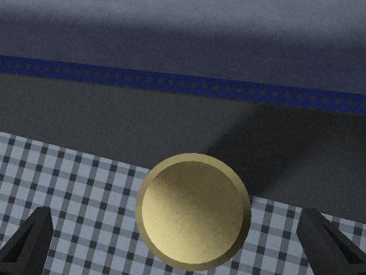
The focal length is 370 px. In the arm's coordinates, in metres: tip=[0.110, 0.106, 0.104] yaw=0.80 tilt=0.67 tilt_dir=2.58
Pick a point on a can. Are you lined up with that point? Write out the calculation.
Can: at (193, 212)
Spot straight below the gripper: (182, 213)
Error right in the picture ~ 0.005 m
Error up in the picture ~ 0.001 m
Picture right, in the arm's axes = (cos(yaw), sin(yaw)) = (cos(0.80), sin(0.80)) = (0.697, 0.717)
Picture up, in the arm's axes = (-sin(yaw), cos(yaw)) = (-0.717, 0.697)
Move = error right * picture right + error up * picture up = 0.005 * (0.697, 0.717) + 0.001 * (-0.717, 0.697) = (0.003, 0.004) m
Target = tip + move = (0.110, 0.106) + (0.003, 0.004) = (0.113, 0.110) m
Length of the move = sqrt(0.003**2 + 0.004**2) = 0.005 m
Lined up (within 0.02 m)? 0.005 < 0.02, so yes
